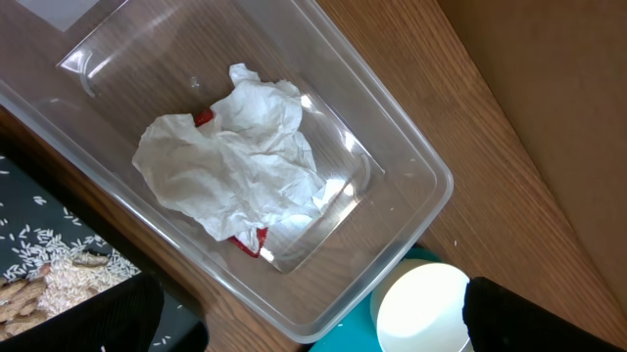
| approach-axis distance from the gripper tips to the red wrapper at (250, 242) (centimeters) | 15.2 |
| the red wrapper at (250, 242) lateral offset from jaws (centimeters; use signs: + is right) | -5.5 |
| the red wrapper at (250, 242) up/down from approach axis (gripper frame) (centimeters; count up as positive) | -10.1 |
